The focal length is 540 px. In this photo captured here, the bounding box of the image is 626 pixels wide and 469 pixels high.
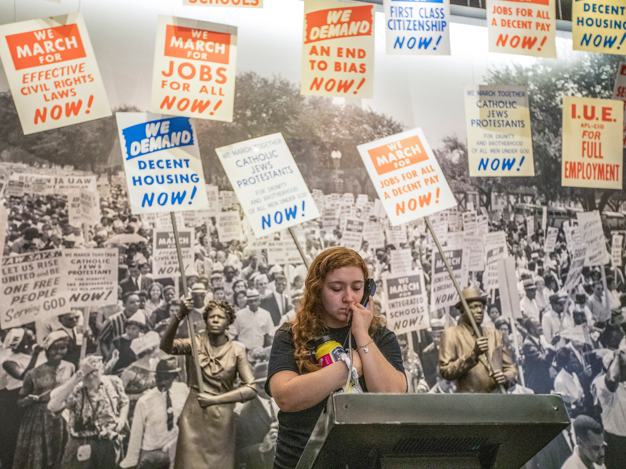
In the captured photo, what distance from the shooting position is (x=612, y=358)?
4.61 m

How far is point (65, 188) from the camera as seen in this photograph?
3.91m

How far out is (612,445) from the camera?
4405 millimetres

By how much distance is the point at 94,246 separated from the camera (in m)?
3.90

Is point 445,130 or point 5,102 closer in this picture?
point 5,102

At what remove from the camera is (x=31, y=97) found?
3.30m

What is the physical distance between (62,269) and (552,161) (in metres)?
4.24

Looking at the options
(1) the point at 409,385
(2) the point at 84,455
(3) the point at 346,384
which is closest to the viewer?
(3) the point at 346,384

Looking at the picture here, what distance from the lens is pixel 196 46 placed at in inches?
138

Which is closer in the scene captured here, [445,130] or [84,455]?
[84,455]

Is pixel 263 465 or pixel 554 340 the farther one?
pixel 554 340

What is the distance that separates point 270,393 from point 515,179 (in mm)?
3894

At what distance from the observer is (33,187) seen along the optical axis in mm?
3853

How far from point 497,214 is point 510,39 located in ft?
5.18

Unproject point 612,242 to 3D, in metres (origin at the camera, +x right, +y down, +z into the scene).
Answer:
(2.71, 0.07, 4.85)

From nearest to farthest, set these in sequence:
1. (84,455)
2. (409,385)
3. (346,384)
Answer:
(346,384) → (84,455) → (409,385)

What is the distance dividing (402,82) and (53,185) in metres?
2.96

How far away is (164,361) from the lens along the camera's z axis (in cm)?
381

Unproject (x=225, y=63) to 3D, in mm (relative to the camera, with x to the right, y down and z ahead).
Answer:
(-570, -1116, 3543)

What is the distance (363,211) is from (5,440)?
297 cm

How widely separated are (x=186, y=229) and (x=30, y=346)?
1.30 metres

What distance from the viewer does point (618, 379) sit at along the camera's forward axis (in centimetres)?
457

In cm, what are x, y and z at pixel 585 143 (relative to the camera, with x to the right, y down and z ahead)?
(210, -70, 414)
